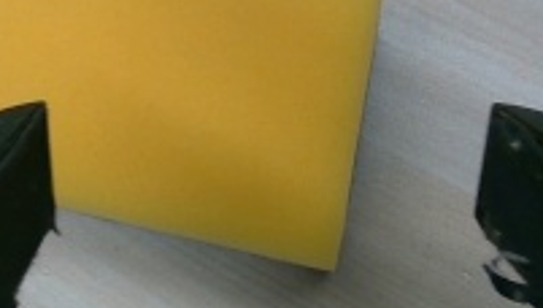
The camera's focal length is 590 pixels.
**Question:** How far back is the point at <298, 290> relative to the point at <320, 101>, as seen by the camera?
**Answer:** Something like 3 cm.

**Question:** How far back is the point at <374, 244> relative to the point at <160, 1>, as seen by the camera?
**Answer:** Something like 2 cm.

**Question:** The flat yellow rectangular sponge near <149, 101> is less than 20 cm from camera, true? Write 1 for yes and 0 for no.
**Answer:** 1

